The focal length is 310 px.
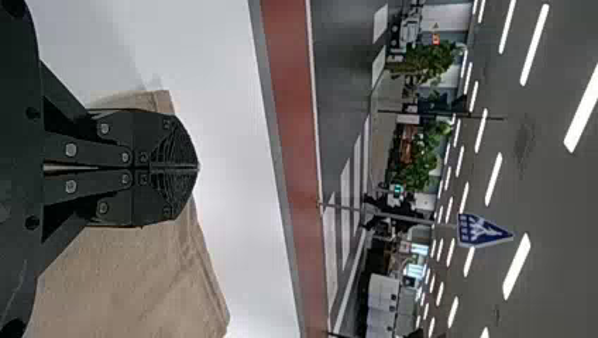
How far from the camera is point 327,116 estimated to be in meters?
3.739

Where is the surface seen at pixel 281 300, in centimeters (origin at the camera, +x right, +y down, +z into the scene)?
(-3.7, 27.5, 62.7)

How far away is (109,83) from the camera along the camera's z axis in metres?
0.230

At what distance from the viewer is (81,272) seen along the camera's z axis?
0.718ft

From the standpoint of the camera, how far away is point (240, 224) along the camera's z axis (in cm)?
43.6

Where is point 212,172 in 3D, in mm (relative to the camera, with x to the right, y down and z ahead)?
(-102, 6, 361)

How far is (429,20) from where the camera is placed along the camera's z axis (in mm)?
11939

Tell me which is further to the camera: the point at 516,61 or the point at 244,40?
the point at 516,61

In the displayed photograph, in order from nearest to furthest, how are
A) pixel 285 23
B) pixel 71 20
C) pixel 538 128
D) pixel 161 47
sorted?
pixel 71 20 → pixel 161 47 → pixel 285 23 → pixel 538 128

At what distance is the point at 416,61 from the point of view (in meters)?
8.263

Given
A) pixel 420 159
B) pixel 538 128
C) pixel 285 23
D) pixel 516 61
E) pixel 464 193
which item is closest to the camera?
pixel 285 23

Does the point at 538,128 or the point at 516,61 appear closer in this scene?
the point at 538,128

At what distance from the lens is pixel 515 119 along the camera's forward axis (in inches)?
216.05

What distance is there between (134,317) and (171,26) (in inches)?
10.42

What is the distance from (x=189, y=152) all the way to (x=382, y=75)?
8.039m

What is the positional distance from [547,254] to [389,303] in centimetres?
470.9

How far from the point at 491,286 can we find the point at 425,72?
214.59 inches

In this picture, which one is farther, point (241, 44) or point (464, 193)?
point (464, 193)

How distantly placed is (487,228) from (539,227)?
1.627 meters

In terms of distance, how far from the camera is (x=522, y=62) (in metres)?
5.565

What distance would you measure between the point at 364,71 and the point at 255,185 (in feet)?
17.957

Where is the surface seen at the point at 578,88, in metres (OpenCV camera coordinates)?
(3.201, -0.914, 3.463)

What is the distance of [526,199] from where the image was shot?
14.790 ft
